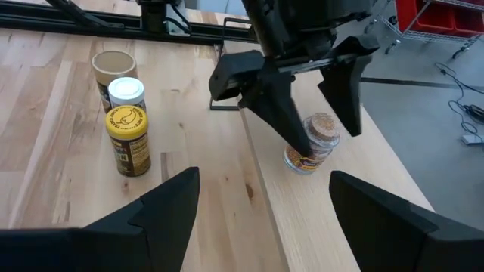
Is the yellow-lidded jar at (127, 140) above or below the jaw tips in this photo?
above
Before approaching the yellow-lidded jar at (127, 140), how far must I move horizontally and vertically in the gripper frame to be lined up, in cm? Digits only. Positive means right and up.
(-15.2, -5.2)
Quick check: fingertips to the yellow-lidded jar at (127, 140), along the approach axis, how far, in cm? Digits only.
18.3
